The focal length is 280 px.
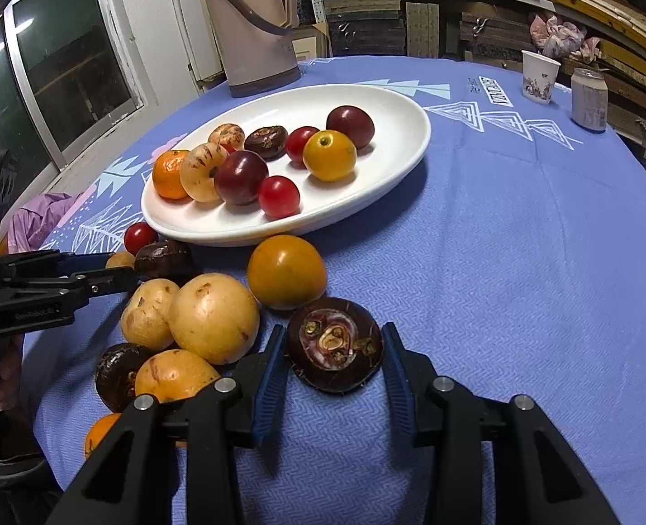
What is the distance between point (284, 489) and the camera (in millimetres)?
87

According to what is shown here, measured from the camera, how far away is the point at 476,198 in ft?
0.574

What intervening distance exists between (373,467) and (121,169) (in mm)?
521

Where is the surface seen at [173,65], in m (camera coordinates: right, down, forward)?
(-0.829, -1.075, 1.074)

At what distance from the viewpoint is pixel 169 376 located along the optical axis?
92 millimetres

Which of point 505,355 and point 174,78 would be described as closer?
point 505,355

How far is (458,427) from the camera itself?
0.056 meters

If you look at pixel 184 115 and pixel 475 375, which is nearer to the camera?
pixel 475 375

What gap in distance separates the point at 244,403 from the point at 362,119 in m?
0.205

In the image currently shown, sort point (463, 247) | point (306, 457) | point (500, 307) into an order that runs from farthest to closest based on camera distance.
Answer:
1. point (463, 247)
2. point (500, 307)
3. point (306, 457)

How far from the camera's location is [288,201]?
168mm

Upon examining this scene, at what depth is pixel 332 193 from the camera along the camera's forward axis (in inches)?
7.51

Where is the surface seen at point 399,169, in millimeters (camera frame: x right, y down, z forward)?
(43, -53, 148)

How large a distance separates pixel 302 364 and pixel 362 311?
3.3 centimetres

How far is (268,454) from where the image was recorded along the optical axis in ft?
0.324

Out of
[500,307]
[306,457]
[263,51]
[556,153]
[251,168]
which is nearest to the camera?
[306,457]

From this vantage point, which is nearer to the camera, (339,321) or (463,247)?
(339,321)

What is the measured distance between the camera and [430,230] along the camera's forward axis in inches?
6.44

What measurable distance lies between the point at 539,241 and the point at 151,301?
0.780 feet

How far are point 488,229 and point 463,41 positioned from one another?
1.379m

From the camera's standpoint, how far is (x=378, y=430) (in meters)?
0.099

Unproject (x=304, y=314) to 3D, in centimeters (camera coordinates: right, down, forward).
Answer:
(-0.8, 2.2, 11.5)

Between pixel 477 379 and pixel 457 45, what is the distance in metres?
1.694
